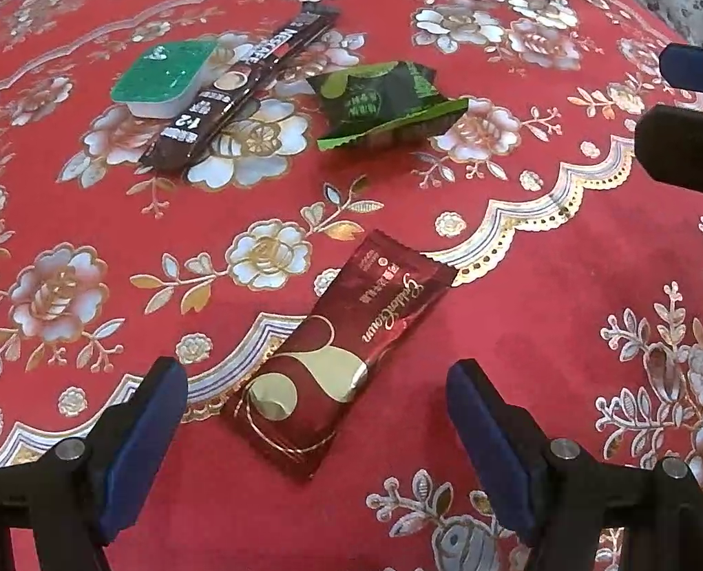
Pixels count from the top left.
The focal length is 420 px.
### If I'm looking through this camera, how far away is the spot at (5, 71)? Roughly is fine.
Around 21 cm.

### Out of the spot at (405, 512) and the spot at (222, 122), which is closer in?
The spot at (405, 512).

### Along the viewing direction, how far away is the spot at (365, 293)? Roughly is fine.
Around 14 cm.

